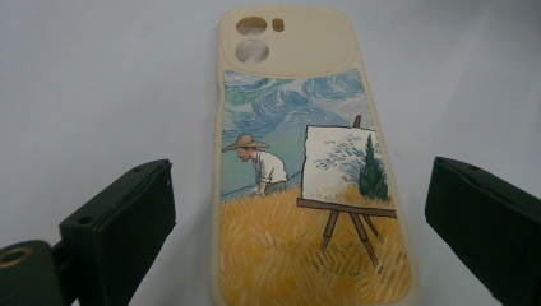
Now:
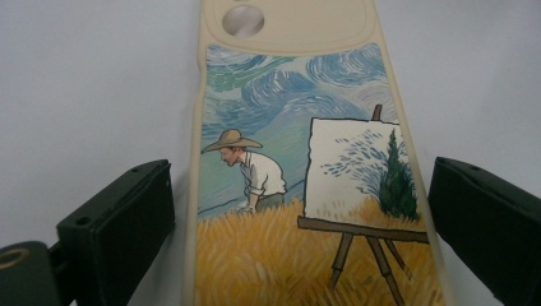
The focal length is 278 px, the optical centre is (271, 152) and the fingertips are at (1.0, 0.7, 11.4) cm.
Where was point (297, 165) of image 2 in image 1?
[295, 160]
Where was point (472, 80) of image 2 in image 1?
[435, 97]
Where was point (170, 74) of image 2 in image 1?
[193, 92]
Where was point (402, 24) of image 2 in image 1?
[379, 53]
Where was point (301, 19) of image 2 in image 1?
[297, 50]
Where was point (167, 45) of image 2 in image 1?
[190, 70]
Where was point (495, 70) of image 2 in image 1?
[453, 89]
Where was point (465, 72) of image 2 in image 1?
[429, 90]
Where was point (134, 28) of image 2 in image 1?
[163, 56]
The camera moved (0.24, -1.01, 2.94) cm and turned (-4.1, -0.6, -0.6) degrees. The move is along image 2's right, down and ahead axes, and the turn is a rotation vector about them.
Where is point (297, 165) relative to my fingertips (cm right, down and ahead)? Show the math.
Same point in image 1: (295, 160)
Lens distortion: small
Without the rotation = (295, 160) rotated by (4.1, 0.6, 0.6) degrees = (298, 140)
Shift in y = 140 - 165 = -25 px
Pixels from centre = 140 - 152 = -12 px
Depth = (focal length × move down - pixels from centre × move ahead) / shift = (278 × (-1.01) - (-12) × 2.94) / (-25) = (-280.78 - (-35.28)) / (-25) = -245.5 / (-25) = 9.8 cm
Right of the camera = (x - centre x) × depth / focal length = (297 - 271) × 9.8 / 278 = 0.9 cm
Down from the camera = (y - centre y) × depth / focal length = (165 - 152) × 9.8 / 278 = 0.5 cm
Offset = (right, down, depth) - fingertips = (0.9, 0.5, 9.8) - (1.0, 0.7, 11.4) = (-0.1, -0.2, -1.6) cm
If I closed now, would that point be between the fingertips? yes
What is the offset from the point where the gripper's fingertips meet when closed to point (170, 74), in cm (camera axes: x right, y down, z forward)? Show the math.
Same point in image 1: (193, 92)
Lens distortion: small
Without the rotation = (193, 92) rotated by (4.1, 0.6, 0.6) degrees = (195, 70)
Shift in x = 195 - 170 = 25 px
Pixels from centre = 195 - 271 = -76 px
Depth = (focal length × move right - pixels from centre × move ahead) / shift = (278 × 0.24 - (-76) × 2.94) / 25 = (66.72 - (-223.44)) / 25 = 290.16 / 25 = 11.6 cm
Right of the camera = (x - centre x) × depth / focal length = (170 - 271) × 11.6 / 278 = -4.2 cm
Down from the camera = (y - centre y) × depth / focal length = (74 - 152) × 11.6 / 278 = -3.3 cm
Offset = (right, down, depth) - fingertips = (-4.2, -3.3, 11.6) - (1.0, 0.7, 11.4) = (-5.2, -4.0, 0.2) cm
If I closed now, would that point be between the fingertips? no
